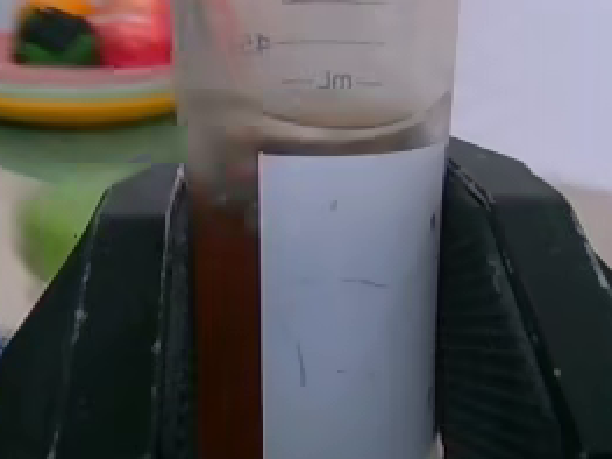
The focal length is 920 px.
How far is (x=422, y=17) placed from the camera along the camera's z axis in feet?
0.248

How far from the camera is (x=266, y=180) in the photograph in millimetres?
77

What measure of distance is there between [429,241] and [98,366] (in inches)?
1.29

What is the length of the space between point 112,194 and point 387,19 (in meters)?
0.030

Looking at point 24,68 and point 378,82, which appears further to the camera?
point 24,68

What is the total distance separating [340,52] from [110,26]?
24.54 inches

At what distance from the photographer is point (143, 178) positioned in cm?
8.6

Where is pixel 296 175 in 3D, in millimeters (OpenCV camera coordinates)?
(-1, -5, 76)

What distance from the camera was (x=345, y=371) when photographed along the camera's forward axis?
3.18 inches

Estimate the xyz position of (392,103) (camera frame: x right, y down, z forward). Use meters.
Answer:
(0.007, -0.010, 0.076)

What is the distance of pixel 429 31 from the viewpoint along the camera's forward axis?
0.251ft

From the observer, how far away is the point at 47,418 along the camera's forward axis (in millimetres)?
61

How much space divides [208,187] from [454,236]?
0.022 meters

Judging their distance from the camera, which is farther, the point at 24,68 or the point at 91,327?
the point at 24,68

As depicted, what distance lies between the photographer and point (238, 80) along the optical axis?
0.249 feet

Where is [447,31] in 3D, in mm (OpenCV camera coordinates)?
(12, -17, 79)

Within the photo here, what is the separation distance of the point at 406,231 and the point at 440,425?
2.0 cm

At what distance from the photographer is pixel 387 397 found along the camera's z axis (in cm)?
8.3

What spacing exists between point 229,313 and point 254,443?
0.012 metres

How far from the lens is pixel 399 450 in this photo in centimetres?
8.6
